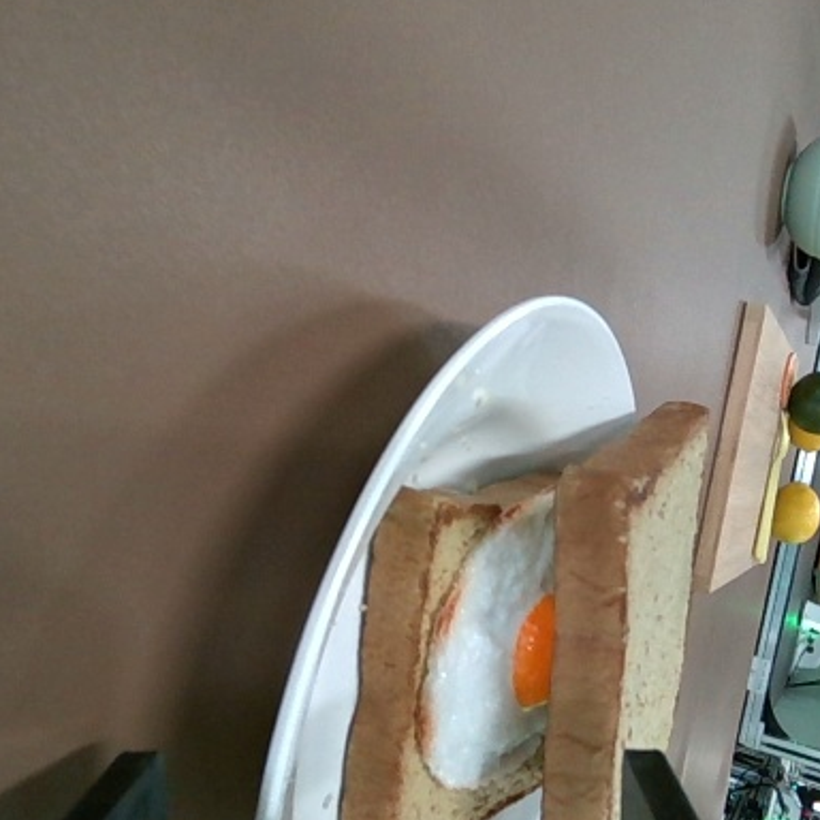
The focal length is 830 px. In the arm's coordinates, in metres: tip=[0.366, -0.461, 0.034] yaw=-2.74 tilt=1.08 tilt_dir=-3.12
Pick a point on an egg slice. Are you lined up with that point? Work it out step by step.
Egg slice: at (443, 707)
Going straight down, the gripper lands at: (242, 707)
Offset right in the image ≈ 0.048 m
Offset up in the image ≈ -0.026 m
Image right, in the arm's axes = (cos(yaw), sin(yaw)) = (cos(-2.74), sin(-2.74)) = (-0.920, -0.391)
Image up, in the arm's axes = (-sin(yaw), cos(yaw)) = (0.391, -0.920)
Move = offset right * image right + offset up * image up = 0.048 * (-0.920, -0.391) + (-0.026) * (0.391, -0.920) = (-0.054, 0.005) m
Target = tip + move = (0.366, -0.461) + (-0.054, 0.005) = (0.312, -0.456) m
Distance to move = sqrt((-0.054)^2 + 0.005^2) = 0.054 m
Lined up (within 0.02 m)? 0.054 >= 0.02, so no
